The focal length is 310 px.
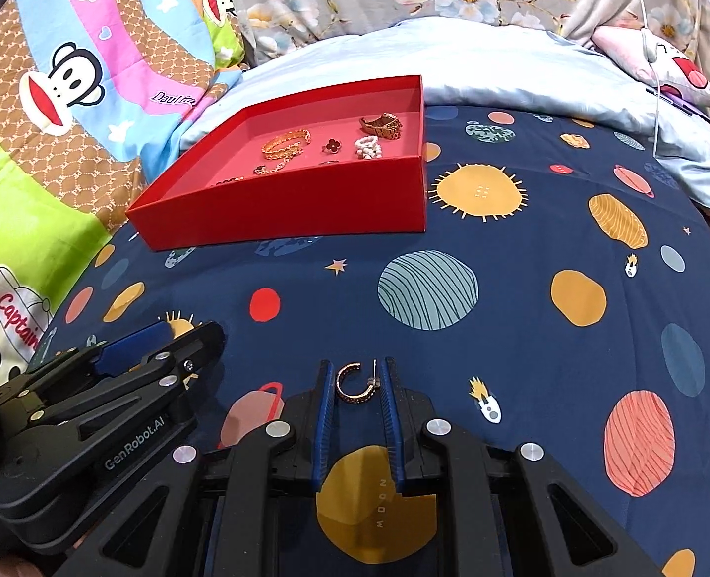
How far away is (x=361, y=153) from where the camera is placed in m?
0.25

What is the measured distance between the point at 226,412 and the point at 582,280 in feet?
0.64

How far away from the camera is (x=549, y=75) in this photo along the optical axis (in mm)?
328

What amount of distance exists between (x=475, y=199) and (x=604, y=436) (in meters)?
0.16

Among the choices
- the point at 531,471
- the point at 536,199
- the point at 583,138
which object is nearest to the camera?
the point at 531,471

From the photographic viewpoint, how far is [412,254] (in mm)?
167

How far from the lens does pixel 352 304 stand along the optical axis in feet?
0.51

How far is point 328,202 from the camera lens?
0.556 ft

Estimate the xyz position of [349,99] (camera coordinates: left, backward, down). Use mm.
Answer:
(7, -323, -230)

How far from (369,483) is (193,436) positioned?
89 millimetres

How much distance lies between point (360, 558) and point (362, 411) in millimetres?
62

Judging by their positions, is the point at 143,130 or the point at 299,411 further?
the point at 143,130

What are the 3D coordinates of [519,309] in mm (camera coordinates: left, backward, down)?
(-78, -131, 10)

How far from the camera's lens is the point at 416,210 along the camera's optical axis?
0.16m

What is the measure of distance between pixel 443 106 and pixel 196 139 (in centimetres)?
36.6

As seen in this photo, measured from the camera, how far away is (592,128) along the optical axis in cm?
25.5

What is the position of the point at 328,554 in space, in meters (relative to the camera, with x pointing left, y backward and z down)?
(0.010, -0.081, 0.098)

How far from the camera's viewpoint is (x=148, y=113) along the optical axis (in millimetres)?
423

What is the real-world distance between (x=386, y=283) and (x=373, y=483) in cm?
9.6

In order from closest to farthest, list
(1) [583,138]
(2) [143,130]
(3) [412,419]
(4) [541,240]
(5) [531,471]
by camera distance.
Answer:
(5) [531,471]
(3) [412,419]
(4) [541,240]
(1) [583,138]
(2) [143,130]

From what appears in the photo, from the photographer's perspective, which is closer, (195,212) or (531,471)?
(531,471)

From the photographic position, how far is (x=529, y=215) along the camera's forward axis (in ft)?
0.56

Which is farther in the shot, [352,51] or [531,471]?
[352,51]
